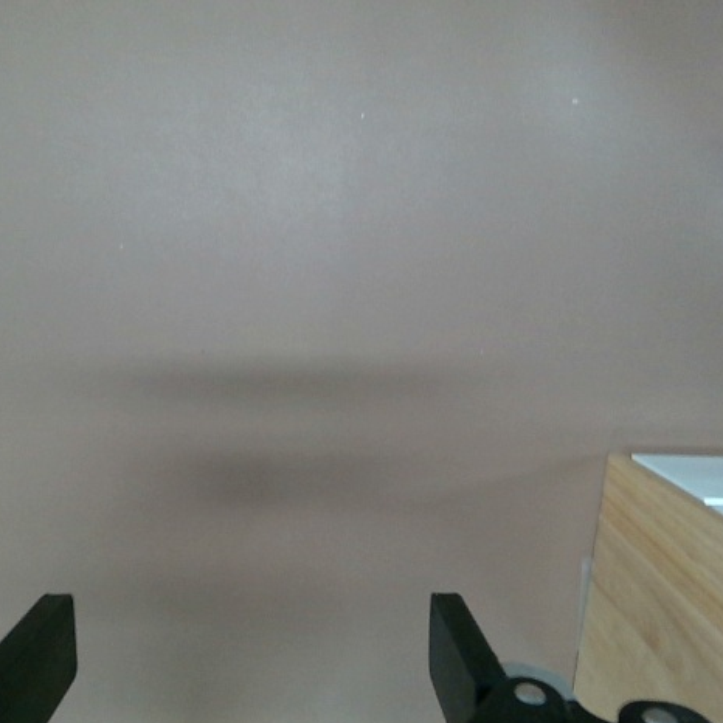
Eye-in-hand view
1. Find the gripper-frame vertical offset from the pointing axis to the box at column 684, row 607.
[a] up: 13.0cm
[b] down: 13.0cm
[b] down: 13.0cm
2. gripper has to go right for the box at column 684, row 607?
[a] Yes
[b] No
[a] Yes
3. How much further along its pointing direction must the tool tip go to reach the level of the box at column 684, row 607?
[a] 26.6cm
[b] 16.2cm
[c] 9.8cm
[a] 26.6cm
